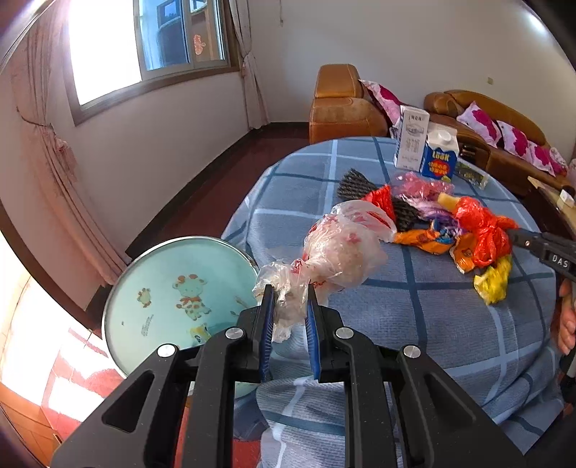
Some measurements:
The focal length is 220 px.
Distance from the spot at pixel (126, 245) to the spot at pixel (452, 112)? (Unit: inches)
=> approximately 116.5 inches
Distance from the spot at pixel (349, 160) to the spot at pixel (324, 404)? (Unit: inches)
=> approximately 16.6 inches
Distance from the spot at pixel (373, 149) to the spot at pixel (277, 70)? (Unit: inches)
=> approximately 89.8 inches
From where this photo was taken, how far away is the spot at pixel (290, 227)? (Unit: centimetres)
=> approximately 28.0 centimetres
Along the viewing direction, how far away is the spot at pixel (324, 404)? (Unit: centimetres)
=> approximately 16.1 centimetres
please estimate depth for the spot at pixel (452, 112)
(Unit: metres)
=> approximately 1.523 metres
